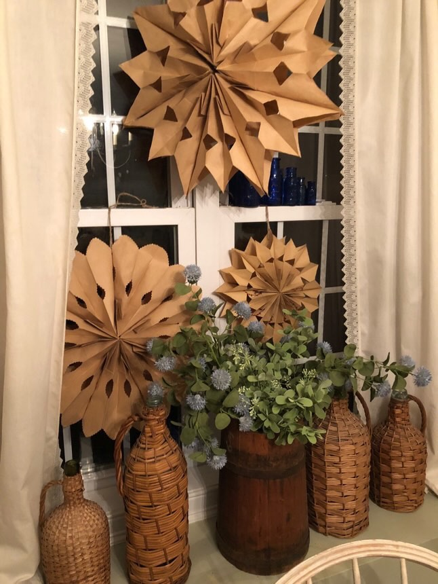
Estimate how far the round wicker jug @ [340, 472] lies from the floral arrangement @ [239, 377] in the physical scene.
1) 0.28 m 2) 0.40 m
2) 0.40 m

what is distance of the paper fan rosette @ [116, 331] to the camera
1) 1.68 m 2) 7.30 m 3) 3.51 m 4) 0.81 m
1) 1.68 m

In this picture, how far from the camera is the floral arrangement @ [239, 377]?
1) 1.60 m 2) 3.30 m 3) 0.78 m
1) 1.60 m

